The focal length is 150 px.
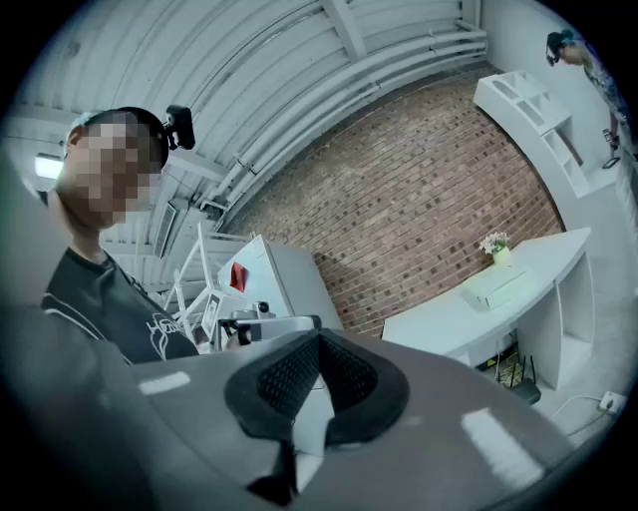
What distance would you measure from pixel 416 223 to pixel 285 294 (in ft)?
3.249

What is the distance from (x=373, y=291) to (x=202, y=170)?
6.727ft

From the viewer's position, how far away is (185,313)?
4.200ft

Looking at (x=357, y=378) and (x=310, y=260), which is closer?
(x=357, y=378)

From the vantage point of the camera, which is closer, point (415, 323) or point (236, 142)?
point (415, 323)

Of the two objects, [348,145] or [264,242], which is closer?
[264,242]

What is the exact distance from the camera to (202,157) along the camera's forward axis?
129.8 centimetres

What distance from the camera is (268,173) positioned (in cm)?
161.6

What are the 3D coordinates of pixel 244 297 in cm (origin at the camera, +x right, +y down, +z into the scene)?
(-41.9, 24.2, 80.3)

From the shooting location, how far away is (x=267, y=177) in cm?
165.1

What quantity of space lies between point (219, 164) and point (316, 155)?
3.913ft

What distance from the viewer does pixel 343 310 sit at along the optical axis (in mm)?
1175

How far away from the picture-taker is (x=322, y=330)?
0.111 meters

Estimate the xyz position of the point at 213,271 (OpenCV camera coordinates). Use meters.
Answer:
(-0.823, 0.129, 1.057)

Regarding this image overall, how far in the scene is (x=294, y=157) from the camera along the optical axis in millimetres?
1497

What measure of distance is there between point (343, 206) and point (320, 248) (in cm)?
40.5

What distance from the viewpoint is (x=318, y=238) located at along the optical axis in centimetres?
131.1
